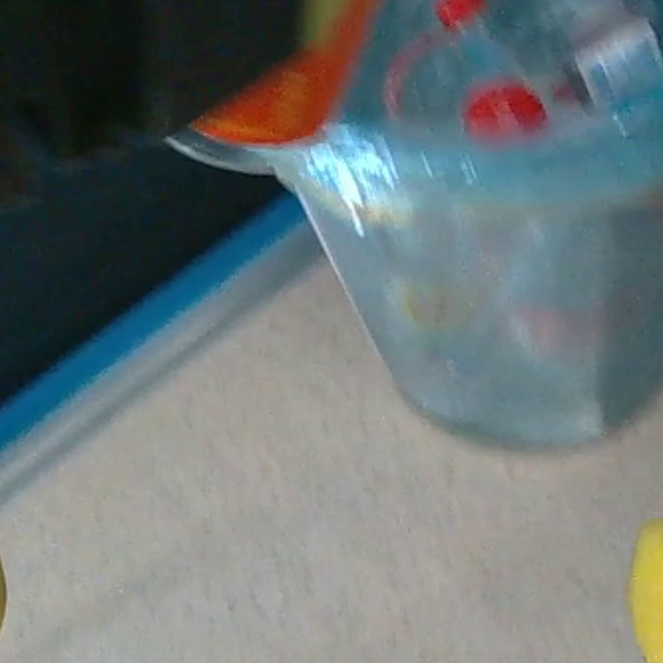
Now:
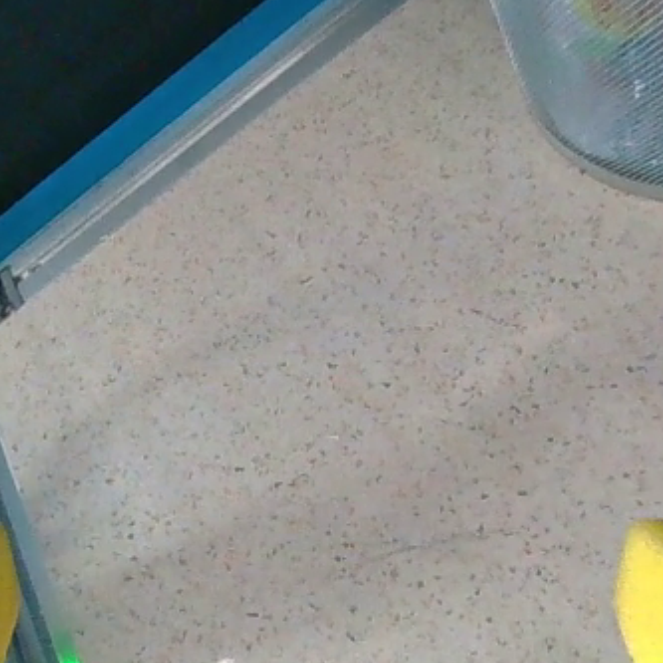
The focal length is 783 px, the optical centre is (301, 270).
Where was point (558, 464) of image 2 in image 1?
out of view
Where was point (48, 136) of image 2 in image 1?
out of view
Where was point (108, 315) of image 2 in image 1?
[21, 567]
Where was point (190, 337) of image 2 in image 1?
[100, 585]
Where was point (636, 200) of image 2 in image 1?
[480, 448]
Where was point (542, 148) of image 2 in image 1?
[404, 406]
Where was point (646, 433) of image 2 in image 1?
[502, 651]
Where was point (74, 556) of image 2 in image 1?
out of view
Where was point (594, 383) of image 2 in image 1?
[457, 609]
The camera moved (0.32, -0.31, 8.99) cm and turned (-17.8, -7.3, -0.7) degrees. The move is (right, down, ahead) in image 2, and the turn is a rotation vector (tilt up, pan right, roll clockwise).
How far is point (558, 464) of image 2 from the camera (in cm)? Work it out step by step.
In image 1: out of view, so can't triangulate
Estimated depth ~ 38.3 cm
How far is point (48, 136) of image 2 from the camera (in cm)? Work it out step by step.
In image 1: out of view, so can't triangulate
Estimated depth ~ 60.1 cm
